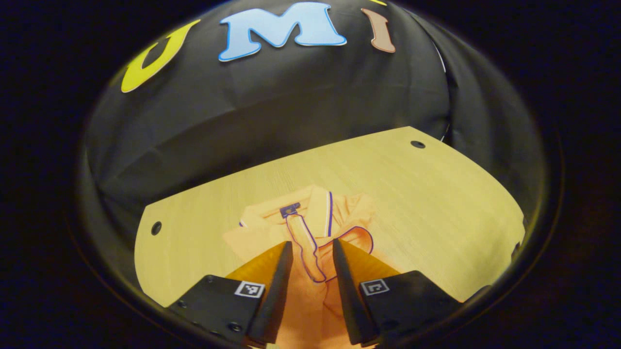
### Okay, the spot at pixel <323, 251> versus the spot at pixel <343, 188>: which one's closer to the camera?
the spot at pixel <323, 251>

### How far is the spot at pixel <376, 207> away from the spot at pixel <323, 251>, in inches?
5.7 inches

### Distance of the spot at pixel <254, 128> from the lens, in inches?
16.8 inches

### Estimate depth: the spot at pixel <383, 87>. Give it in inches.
18.3 inches

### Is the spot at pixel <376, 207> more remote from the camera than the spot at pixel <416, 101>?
no

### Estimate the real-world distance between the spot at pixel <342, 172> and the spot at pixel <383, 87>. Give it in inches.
17.3 inches

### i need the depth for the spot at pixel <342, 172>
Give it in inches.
15.5 inches

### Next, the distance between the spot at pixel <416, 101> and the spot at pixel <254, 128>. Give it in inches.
29.4 inches

